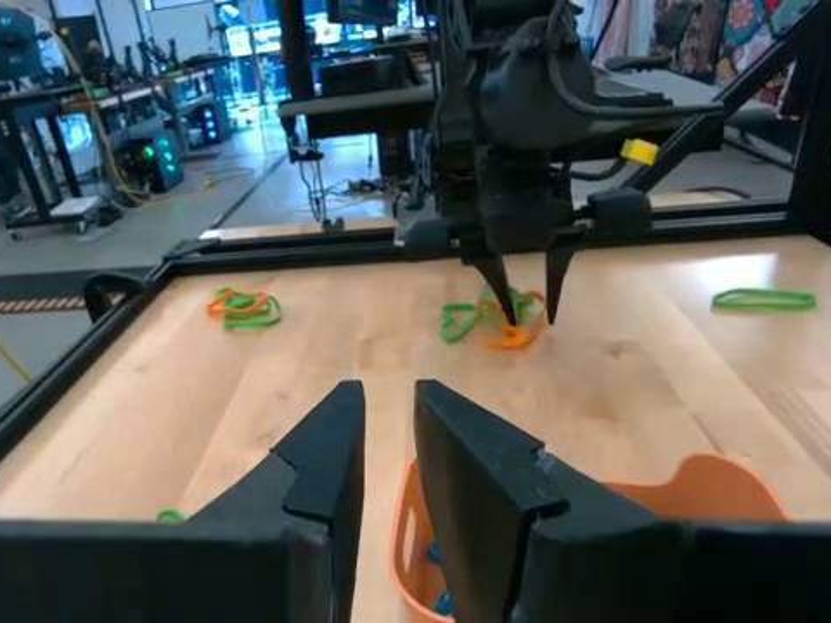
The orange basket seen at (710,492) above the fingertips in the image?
No.
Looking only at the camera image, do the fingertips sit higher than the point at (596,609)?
Yes.
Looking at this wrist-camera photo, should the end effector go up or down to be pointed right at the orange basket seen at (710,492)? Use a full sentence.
In the gripper's camera frame, the direction toward the orange basket is down.
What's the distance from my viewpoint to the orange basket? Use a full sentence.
The distance between the camera and the orange basket comes out to 255 millimetres.
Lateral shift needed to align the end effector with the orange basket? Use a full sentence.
To be in line with the orange basket, the fingertips should slide 160 millimetres to the right.
